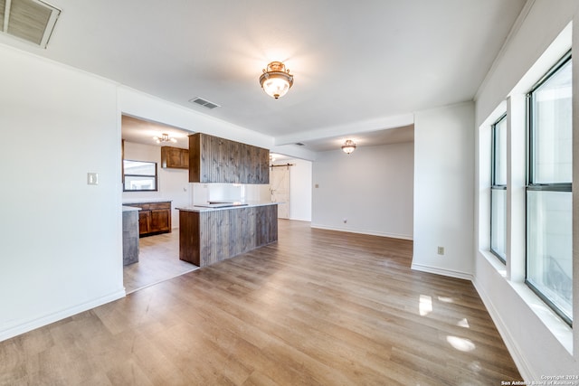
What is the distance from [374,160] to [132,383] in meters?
6.28

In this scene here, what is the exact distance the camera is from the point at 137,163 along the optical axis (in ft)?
19.6

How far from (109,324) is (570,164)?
150 inches

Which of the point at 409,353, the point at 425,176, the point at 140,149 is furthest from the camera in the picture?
the point at 140,149

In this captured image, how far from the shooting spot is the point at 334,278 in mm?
3021

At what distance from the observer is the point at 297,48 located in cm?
184

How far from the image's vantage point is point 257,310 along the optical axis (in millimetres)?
2223

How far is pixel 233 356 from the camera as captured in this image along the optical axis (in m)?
1.61

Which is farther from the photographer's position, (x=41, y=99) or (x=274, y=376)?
(x=41, y=99)

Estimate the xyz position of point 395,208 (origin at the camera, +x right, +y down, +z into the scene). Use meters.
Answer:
(2.96, 0.43, 5.77)

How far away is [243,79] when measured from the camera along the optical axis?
2.37 m

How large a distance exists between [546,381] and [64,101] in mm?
4387

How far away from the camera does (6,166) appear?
1849 mm

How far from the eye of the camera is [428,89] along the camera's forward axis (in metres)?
2.62

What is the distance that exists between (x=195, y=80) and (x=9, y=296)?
2.72m

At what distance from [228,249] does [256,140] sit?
2.46m

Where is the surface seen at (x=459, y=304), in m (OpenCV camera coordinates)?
(1.94, 1.27, 2.36)

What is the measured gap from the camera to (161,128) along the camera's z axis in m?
4.47

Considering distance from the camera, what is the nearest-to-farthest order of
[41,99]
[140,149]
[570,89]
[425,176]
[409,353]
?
[570,89] → [409,353] → [41,99] → [425,176] → [140,149]

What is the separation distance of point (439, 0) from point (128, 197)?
7194 mm

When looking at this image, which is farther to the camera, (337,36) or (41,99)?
(41,99)

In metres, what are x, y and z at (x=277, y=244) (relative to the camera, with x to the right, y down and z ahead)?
(-0.29, 1.23, 4.94)

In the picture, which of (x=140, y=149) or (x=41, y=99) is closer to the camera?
(x=41, y=99)
